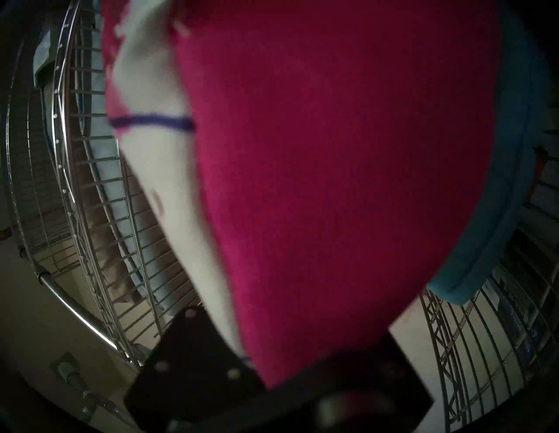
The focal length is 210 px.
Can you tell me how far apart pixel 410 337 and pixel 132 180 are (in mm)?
840

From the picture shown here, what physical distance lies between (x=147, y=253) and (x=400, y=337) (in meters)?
0.776

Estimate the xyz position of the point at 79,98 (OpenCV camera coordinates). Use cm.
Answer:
(-16.8, -9.8, 14.1)

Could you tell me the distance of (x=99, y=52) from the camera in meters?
0.138

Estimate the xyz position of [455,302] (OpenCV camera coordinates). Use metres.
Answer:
(0.177, 0.087, 0.182)

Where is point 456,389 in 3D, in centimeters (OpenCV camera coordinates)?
(19.3, 18.9, 16.5)

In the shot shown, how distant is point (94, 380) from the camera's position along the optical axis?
1.523 meters

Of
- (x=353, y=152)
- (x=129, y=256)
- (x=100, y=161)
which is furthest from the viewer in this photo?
(x=129, y=256)

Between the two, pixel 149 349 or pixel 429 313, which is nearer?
pixel 149 349

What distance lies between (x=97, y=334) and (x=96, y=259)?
0.178 metres

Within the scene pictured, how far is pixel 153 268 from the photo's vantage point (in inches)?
9.60

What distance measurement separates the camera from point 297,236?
0.162 ft

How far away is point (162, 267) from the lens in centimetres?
25.5

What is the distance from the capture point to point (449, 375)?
192mm

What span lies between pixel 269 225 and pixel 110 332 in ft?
0.832

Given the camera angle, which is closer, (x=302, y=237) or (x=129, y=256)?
(x=302, y=237)

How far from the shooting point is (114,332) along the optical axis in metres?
0.191

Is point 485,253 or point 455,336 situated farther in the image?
point 455,336

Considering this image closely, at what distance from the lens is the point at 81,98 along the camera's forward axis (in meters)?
0.143

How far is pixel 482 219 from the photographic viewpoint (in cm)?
13.4

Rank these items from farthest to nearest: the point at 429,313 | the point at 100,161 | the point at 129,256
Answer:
the point at 429,313 → the point at 129,256 → the point at 100,161

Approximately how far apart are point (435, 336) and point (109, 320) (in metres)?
0.414

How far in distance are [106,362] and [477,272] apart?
9.411ft
